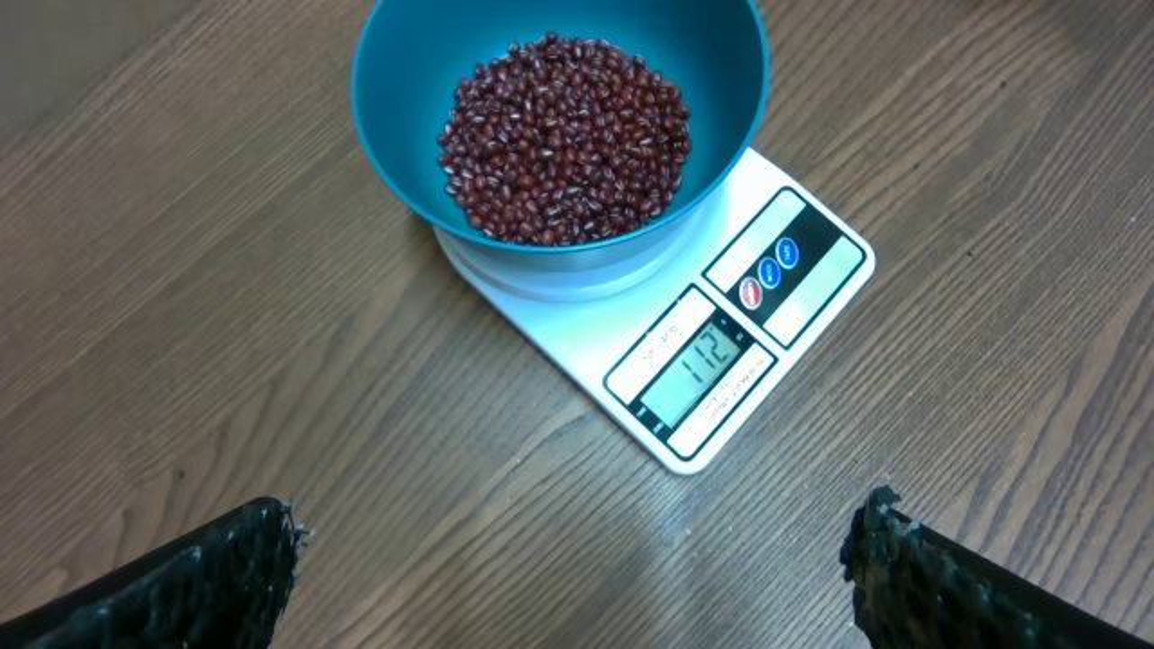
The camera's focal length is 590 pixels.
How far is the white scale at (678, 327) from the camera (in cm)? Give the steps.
Actual span ≈ 14.9 cm
Edge pixels: (556, 363), (751, 152)
Span in pixels = sqrt((751 - 556)^2 + (363 - 152)^2) = 287 px
Depth = focal length * actual span / span in pixels = 590 * 14.9 / 287 = 30.6 cm
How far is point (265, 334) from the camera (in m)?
0.314
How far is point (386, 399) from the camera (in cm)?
30.0
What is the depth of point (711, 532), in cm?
27.3
